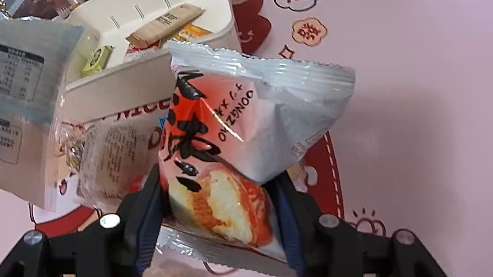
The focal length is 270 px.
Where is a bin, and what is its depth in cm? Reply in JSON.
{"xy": [112, 96], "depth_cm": 33.8}
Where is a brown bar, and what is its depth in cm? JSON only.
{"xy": [165, 24], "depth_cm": 42.1}
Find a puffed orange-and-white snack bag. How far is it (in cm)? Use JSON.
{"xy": [253, 131], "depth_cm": 9.1}
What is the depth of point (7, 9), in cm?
128.2
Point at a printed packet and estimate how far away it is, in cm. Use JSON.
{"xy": [117, 149], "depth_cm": 27.9}
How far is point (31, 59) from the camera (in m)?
0.136
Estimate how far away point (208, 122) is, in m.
0.095
